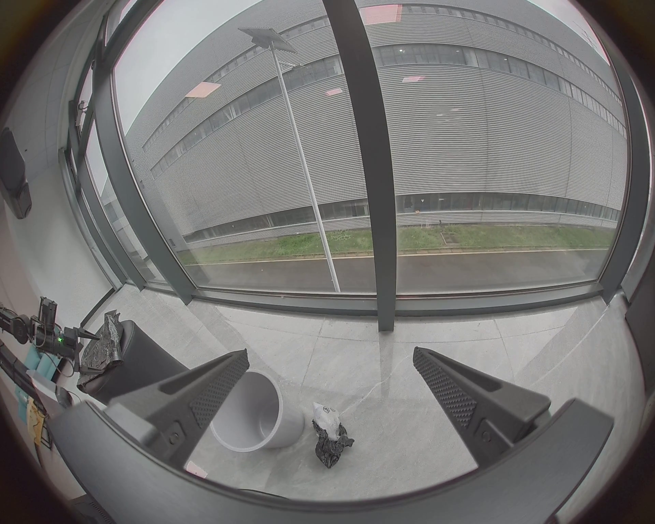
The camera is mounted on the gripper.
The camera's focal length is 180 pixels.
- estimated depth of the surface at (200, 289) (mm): 1224
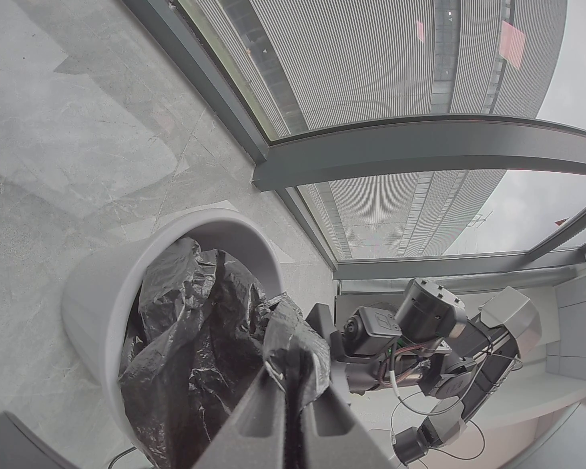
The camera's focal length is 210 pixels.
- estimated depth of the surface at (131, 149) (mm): 287
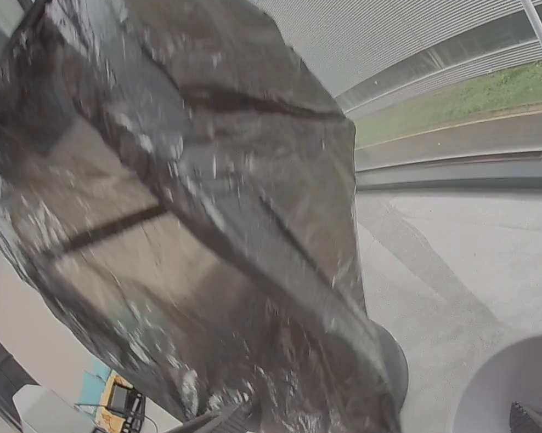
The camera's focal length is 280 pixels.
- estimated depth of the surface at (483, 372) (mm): 224
